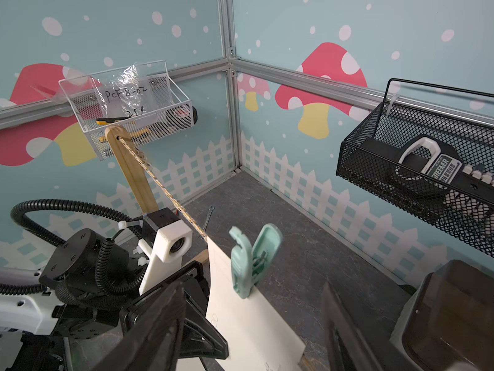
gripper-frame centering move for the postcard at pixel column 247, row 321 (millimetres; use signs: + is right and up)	-4, -81
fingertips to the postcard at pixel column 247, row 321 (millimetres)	90
